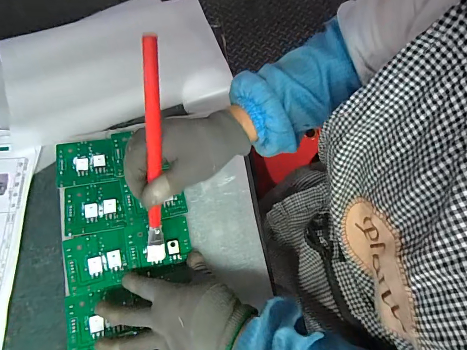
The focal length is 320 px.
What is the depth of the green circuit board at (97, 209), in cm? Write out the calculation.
Edges: (60, 221), (125, 212)
Actual size ≈ 9.0 cm
Apparent size = sqrt((125 - 60)^2 + (221 - 212)^2) = 66 px
Depth = focal length * actual size / apparent size = 320 * 9.0 / 66 = 43.6 cm
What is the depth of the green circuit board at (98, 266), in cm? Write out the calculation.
Edges: (63, 268), (126, 255)
Actual size ≈ 8.4 cm
Apparent size = sqrt((126 - 63)^2 + (268 - 255)^2) = 64 px
Depth = focal length * actual size / apparent size = 320 * 8.4 / 64 = 42.0 cm
